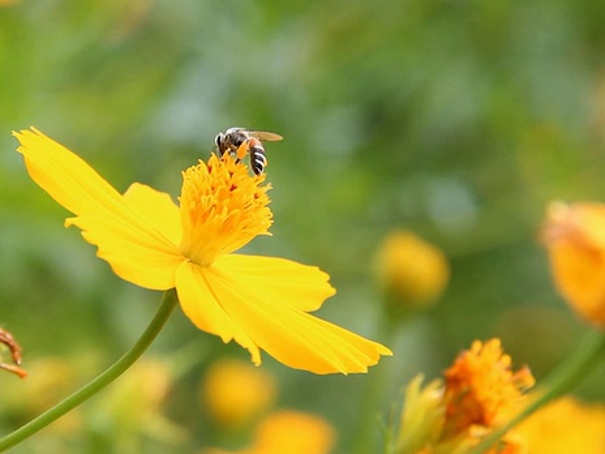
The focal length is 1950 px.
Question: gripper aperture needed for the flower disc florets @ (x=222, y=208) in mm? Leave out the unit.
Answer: 13

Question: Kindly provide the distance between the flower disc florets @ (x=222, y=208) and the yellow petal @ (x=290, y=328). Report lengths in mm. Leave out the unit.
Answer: 28

